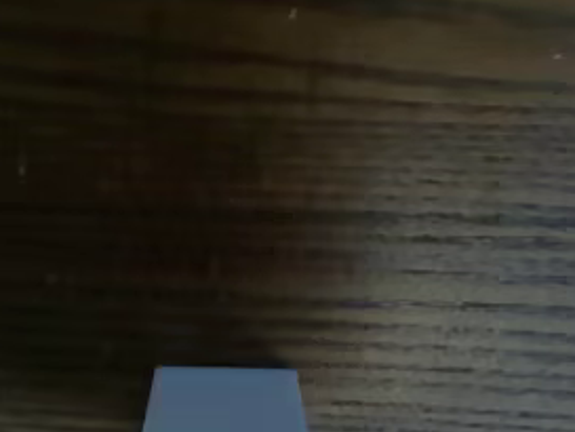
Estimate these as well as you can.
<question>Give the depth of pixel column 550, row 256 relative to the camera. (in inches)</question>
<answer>4.8 inches</answer>
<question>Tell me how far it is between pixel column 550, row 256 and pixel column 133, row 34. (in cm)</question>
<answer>7.8 centimetres</answer>
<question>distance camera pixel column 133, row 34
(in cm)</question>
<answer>10.6 centimetres</answer>
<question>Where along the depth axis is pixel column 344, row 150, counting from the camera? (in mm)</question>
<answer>114 millimetres</answer>
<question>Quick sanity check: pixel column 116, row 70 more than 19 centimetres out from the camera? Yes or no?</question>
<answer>No</answer>
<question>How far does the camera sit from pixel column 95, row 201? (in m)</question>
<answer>0.112 metres</answer>
